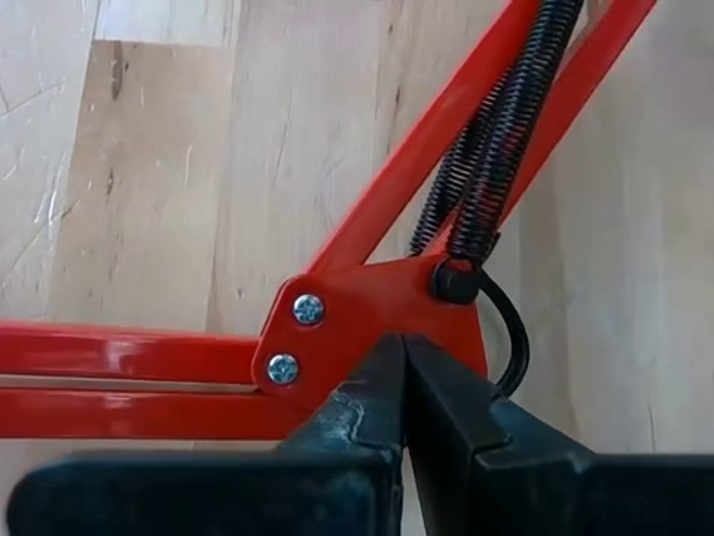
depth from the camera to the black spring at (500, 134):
10.9 centimeters
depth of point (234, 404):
10.8 centimeters
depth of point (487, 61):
11.2 centimeters
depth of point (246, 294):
13.3 centimeters
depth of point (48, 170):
13.5 centimeters
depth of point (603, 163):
14.3 centimeters
